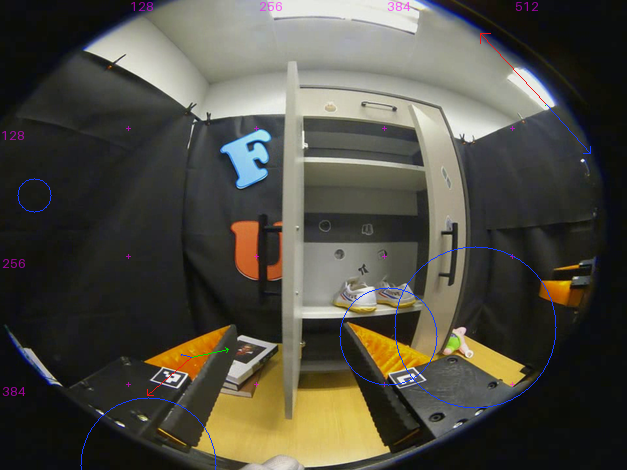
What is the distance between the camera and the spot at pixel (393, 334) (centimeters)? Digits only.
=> 65.6
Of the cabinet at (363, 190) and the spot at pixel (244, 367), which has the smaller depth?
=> spot at pixel (244, 367)
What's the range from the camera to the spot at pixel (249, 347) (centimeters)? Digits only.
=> 63.7
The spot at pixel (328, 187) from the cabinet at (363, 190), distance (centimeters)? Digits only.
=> 13.1
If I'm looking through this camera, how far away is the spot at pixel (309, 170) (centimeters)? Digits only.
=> 54.4
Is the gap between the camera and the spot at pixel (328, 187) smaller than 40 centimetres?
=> No
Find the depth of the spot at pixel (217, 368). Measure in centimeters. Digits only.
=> 8.3
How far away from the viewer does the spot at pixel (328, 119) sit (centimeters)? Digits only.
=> 47.8
